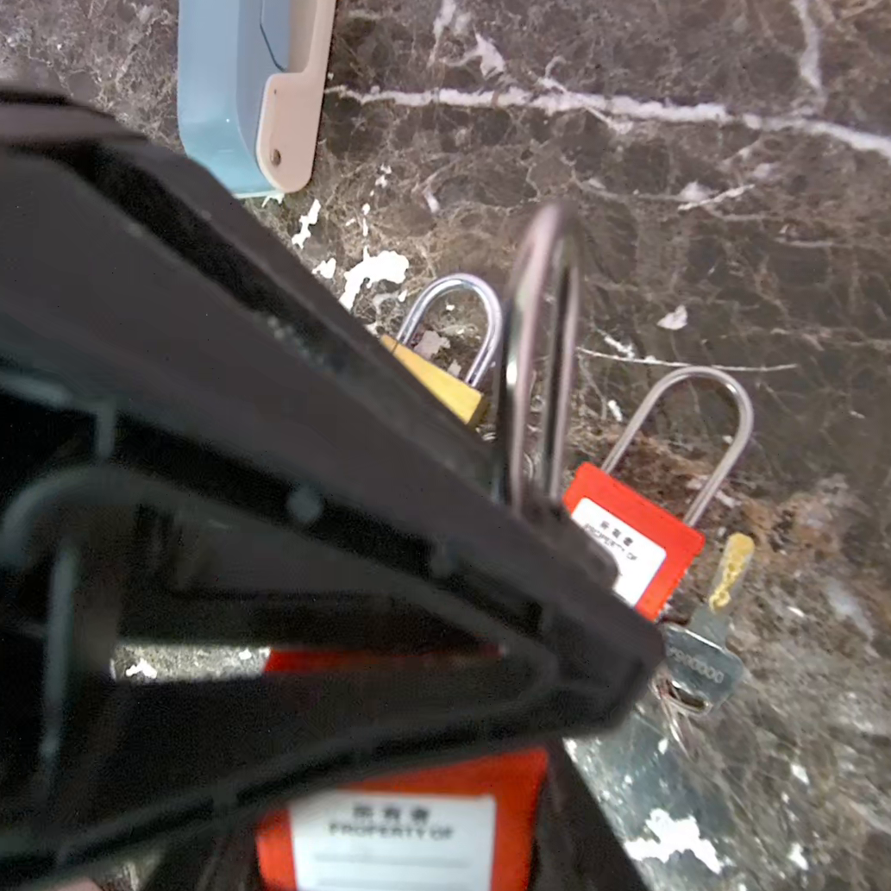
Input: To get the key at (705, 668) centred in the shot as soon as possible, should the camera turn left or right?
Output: right
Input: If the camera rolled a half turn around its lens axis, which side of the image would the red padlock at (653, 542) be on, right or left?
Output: left
